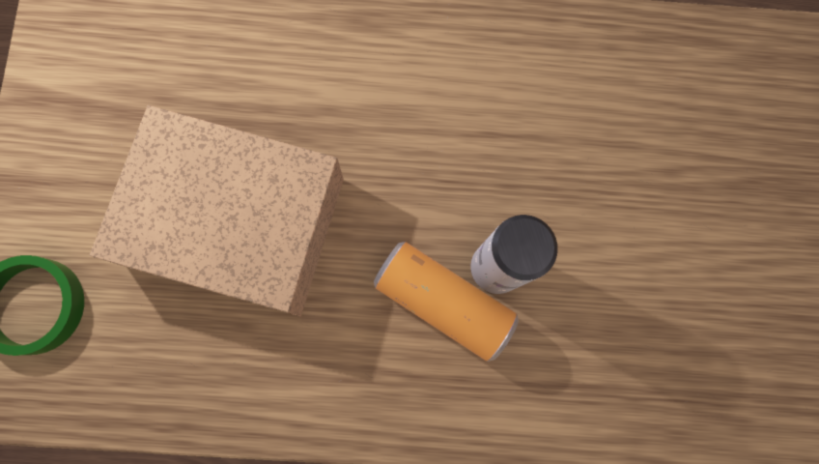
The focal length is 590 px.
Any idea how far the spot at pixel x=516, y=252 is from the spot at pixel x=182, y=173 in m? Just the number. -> 0.30
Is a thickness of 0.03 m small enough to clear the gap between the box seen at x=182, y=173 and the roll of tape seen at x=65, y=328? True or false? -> True
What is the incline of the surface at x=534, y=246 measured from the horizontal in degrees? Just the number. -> 0
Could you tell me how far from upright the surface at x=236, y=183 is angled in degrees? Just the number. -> 90
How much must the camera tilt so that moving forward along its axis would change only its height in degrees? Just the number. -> 11
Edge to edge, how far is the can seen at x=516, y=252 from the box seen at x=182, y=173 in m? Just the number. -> 0.15
